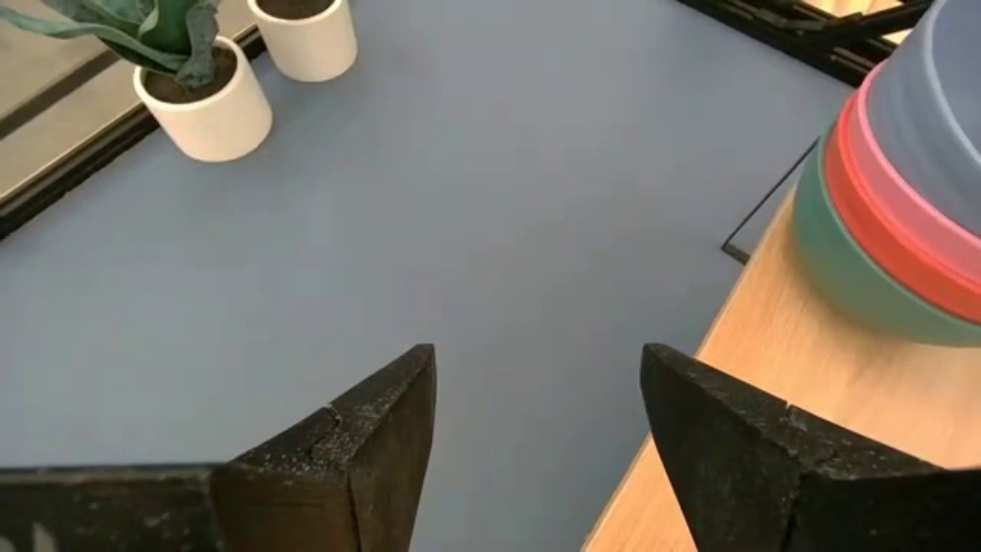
Operator: Is the red bowl at pixel <911, 266> leftward or rightward of the gripper?
Robot: Relative to my fingers, the red bowl at pixel <911, 266> is on my right.
Operator: Forward gap along the tool axis between gripper tips and the green bowl at pixel <863, 292>?
Robot: Moving straight along its axis, the tool tip reaches the level of the green bowl at pixel <863, 292> after 123 mm.
Operator: For alignment with the green bowl at pixel <863, 292>, would you move the gripper left or right?
Robot: In this image, the green bowl at pixel <863, 292> sits on the gripper's right.
